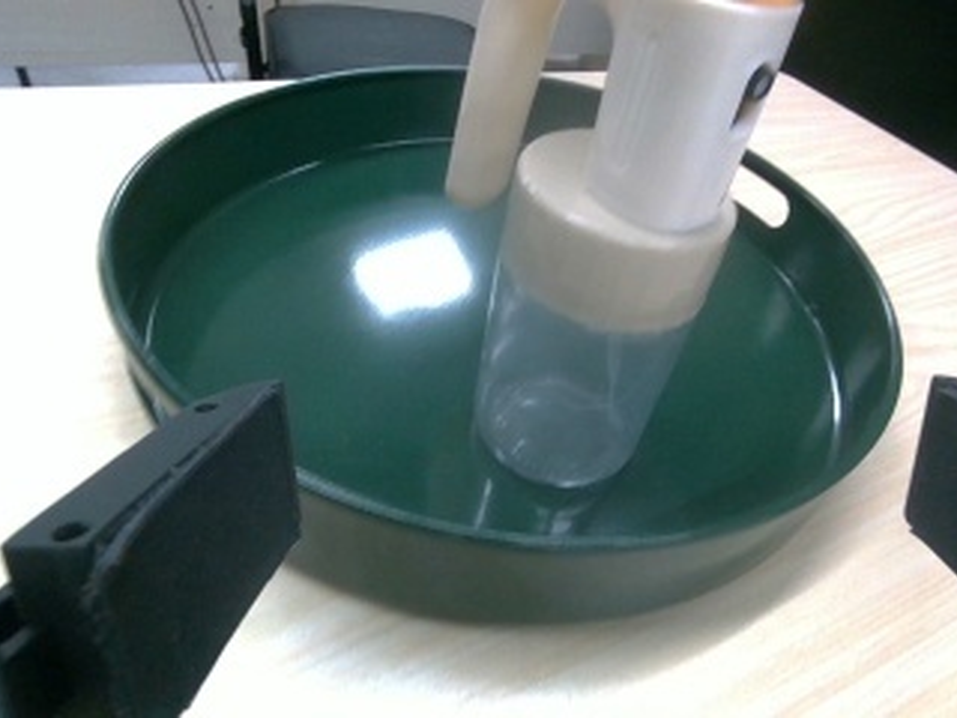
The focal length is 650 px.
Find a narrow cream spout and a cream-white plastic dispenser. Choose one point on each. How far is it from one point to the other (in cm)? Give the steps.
Narrow cream spout: at (527, 37), depth ≈ 18.3 cm
Cream-white plastic dispenser: at (620, 222), depth ≈ 15.8 cm
Difference in the image plane ≈ 6.2 cm
Depth difference = 18.3 - 15.8 = 2.5 cm
Distance = √(difference in the image plane² + depth difference²) = √(6.2² + 2.5²) = 6.7 cm
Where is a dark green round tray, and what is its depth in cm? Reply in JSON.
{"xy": [297, 267], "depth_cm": 29.2}
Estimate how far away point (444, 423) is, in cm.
24.2
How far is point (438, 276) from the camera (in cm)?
30.4
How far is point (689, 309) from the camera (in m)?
0.178
